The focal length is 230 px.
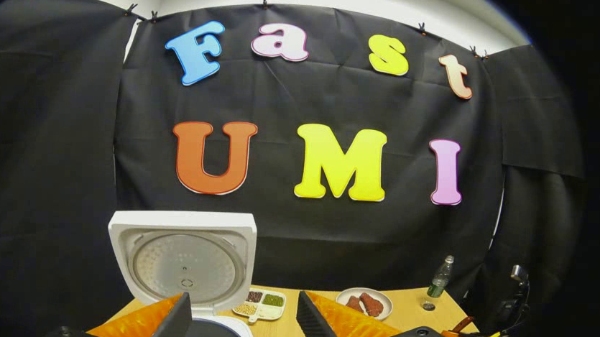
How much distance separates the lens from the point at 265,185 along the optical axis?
0.791 m

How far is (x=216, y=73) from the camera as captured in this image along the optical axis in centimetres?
78.3

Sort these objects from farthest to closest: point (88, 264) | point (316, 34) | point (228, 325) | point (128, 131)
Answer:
point (316, 34) → point (128, 131) → point (88, 264) → point (228, 325)

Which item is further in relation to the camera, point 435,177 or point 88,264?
point 435,177

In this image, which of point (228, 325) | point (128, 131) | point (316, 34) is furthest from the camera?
point (316, 34)

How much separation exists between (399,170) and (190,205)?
2.596ft

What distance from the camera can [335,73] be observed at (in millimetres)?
814

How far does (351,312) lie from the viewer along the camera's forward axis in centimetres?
10.4

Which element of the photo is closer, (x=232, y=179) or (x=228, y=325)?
(x=228, y=325)

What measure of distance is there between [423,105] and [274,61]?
60.0 cm

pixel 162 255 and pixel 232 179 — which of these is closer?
pixel 162 255

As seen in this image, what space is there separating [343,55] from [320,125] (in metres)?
0.358

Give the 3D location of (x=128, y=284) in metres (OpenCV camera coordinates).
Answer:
(-0.281, 0.218, 0.256)

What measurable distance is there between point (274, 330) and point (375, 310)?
12.17 inches

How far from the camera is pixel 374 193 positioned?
31.92 inches

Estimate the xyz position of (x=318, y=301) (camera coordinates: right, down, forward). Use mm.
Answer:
(16, 92, 120)

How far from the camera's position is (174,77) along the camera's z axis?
0.768 meters

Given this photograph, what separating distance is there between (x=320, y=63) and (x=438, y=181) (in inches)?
26.45

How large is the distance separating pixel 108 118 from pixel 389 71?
43.83 inches

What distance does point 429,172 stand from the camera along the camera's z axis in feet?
2.611

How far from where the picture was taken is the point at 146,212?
0.270 m

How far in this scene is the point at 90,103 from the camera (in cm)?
53.9

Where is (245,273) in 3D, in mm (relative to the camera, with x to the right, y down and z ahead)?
(-83, 192, 325)
